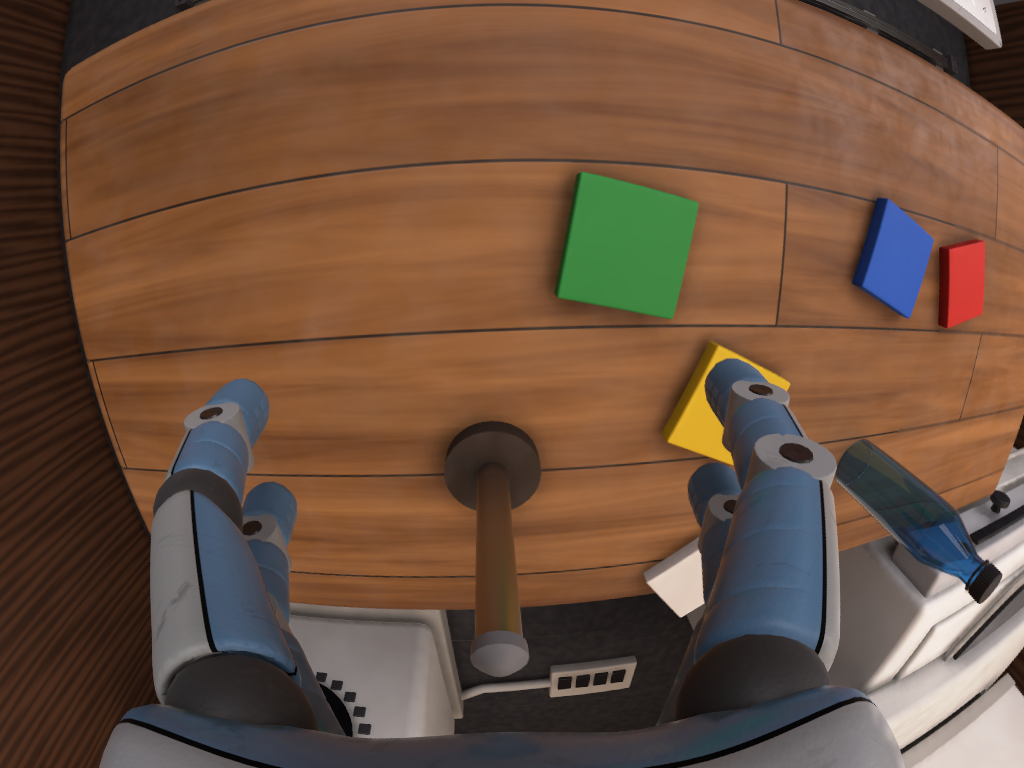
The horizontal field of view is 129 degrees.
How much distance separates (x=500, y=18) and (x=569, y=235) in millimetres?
167

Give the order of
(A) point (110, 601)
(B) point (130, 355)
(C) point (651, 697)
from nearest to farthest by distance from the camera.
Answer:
(B) point (130, 355) → (A) point (110, 601) → (C) point (651, 697)

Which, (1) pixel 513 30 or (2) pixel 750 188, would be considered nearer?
(1) pixel 513 30

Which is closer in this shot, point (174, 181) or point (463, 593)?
point (174, 181)

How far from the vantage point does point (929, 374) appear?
0.36 m

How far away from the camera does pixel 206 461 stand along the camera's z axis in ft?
0.25

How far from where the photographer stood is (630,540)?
0.41 m

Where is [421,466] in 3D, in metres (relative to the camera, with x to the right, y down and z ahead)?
(-0.074, 0.068, 0.364)

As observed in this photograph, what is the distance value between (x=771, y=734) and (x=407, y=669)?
146.7 cm

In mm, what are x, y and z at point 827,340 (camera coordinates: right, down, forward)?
(286, -39, 343)

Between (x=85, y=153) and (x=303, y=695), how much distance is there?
474mm

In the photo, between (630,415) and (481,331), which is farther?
(630,415)

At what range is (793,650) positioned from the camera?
0.121 ft

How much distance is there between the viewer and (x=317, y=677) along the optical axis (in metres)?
1.11

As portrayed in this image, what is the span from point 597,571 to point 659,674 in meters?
1.96

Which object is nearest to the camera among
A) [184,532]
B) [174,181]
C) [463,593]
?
[184,532]

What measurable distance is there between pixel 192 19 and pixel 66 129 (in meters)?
0.17

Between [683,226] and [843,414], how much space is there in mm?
269

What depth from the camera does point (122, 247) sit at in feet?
0.91

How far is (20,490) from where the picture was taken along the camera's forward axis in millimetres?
766

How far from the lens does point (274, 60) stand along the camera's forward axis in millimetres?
240

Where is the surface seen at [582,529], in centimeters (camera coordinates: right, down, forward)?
(6.4, 13.3, 39.7)

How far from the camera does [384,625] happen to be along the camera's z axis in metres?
1.34
